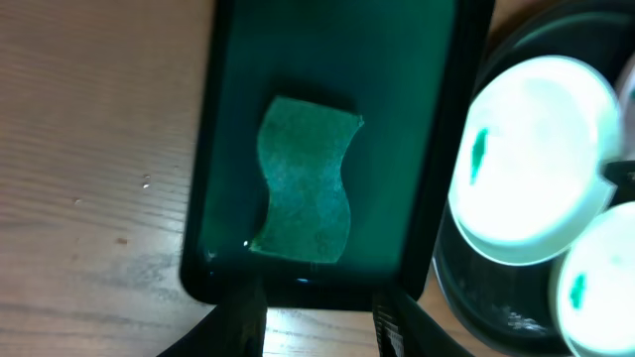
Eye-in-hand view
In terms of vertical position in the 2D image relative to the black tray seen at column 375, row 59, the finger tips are further down.
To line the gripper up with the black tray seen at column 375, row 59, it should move 4.4 centimetres right and 4.5 centimetres up.
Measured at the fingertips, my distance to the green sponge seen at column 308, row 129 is 14.8 centimetres.
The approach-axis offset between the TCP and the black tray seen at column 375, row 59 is 20.1 centimetres.
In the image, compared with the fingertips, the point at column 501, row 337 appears lower.
